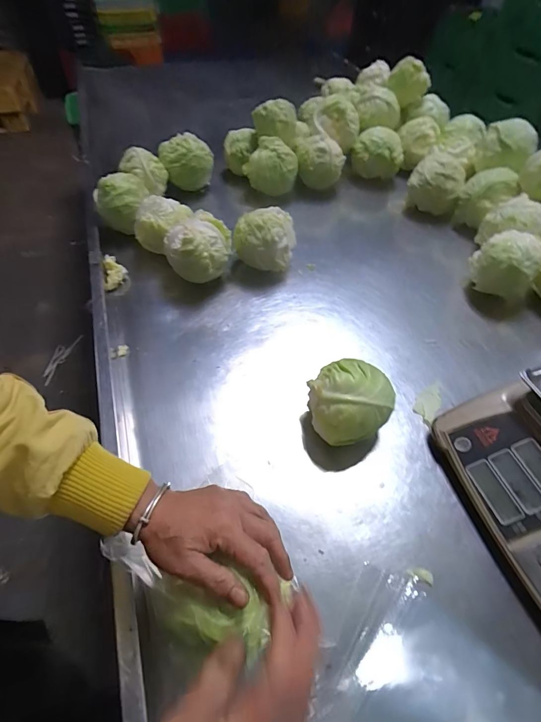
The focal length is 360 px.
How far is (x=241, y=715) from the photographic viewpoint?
0.189 metres

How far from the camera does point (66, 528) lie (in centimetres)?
109.7

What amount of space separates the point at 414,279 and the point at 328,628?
58.3 cm

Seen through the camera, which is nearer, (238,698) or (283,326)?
(238,698)

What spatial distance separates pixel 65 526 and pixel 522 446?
1218 mm

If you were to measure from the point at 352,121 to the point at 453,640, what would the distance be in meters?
0.951

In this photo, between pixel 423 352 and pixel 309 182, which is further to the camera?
pixel 309 182

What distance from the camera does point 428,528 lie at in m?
0.429

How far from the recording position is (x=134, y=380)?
540mm

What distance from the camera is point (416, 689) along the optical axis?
1.090 ft

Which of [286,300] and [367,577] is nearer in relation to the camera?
[367,577]

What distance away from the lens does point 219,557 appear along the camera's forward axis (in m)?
0.296

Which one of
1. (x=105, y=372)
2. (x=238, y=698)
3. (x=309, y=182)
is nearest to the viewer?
(x=238, y=698)

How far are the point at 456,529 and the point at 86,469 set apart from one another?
1.365 ft

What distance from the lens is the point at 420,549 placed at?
0.416 m

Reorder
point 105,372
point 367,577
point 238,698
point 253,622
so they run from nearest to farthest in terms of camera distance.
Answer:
1. point 238,698
2. point 253,622
3. point 367,577
4. point 105,372

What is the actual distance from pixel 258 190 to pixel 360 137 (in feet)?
0.898

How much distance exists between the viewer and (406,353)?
585mm

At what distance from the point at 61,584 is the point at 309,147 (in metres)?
1.348

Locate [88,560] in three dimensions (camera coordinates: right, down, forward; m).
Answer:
(-0.553, 0.608, 1.084)

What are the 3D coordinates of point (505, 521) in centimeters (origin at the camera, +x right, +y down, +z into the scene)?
(26.8, 18.3, 40.7)

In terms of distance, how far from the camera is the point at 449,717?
31.7 cm

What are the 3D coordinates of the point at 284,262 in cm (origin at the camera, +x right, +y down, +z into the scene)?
(2.5, -17.9, 65.2)
